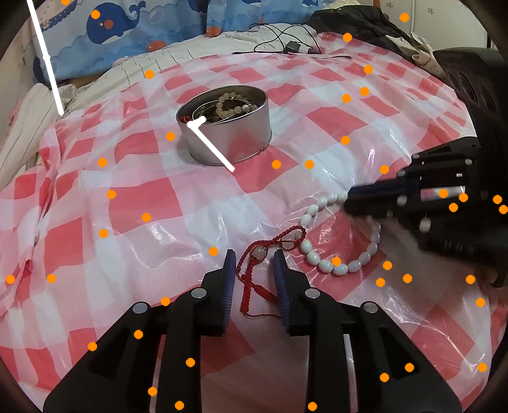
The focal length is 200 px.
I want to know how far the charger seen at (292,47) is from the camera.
I'd say 496 mm.
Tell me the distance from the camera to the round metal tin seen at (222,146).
The depth is 174 mm.
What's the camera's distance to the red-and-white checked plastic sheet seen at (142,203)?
The camera is 137 mm from the red-and-white checked plastic sheet seen at (142,203).
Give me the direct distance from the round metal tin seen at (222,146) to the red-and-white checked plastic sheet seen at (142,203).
I'd say 87 mm.
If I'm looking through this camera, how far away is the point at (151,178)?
Somewhere near 162 mm.
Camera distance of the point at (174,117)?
That's 245 mm.
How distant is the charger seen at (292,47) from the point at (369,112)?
Close to 510 mm.
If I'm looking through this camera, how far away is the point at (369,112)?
Close to 206 mm.
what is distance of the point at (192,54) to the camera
Its depth is about 470 mm.
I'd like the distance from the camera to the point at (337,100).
It's roughly 220 mm from the lens.
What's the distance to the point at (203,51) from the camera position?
Somewhere near 482 mm.
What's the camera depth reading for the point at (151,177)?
I'd estimate 164 mm.
